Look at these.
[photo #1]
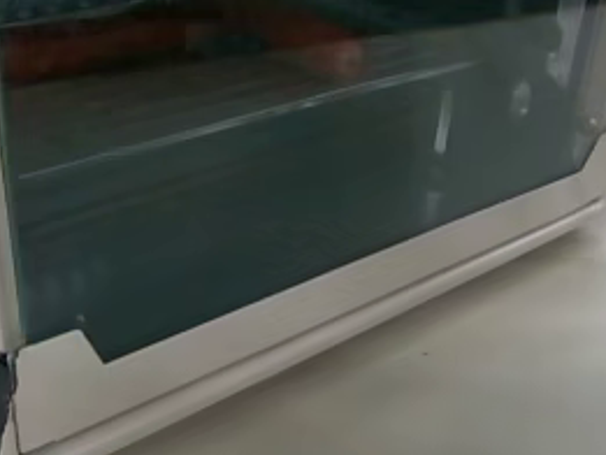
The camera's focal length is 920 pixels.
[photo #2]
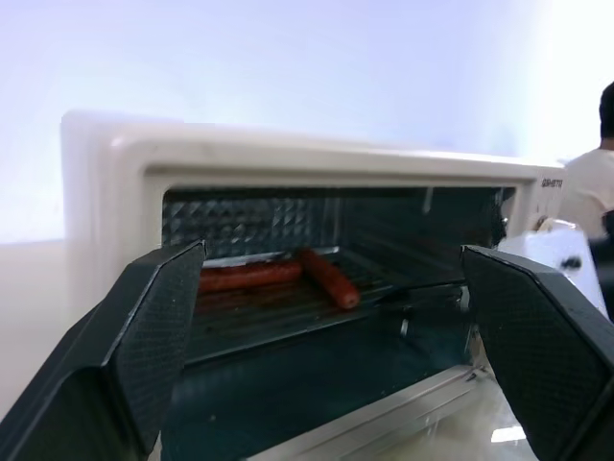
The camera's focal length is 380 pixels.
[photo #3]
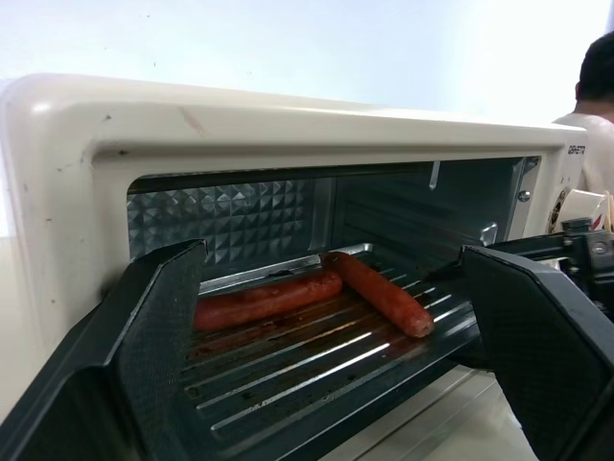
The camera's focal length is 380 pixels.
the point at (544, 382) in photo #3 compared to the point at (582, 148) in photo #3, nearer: The point at (544, 382) in photo #3.
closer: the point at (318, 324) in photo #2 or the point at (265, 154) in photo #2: The point at (265, 154) in photo #2.
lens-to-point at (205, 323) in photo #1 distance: 9 in.
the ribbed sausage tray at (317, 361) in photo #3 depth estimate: 10 in.
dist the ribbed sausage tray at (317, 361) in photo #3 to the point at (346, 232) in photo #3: 8 in.
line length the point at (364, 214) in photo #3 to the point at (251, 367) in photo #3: 9 in.
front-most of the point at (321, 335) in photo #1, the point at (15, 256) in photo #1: The point at (15, 256) in photo #1.
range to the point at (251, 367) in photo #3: 9 in.
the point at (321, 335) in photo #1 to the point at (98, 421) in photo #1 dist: 3 in.
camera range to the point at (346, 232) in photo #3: 17 in.
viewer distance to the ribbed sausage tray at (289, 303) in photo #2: 14 in.
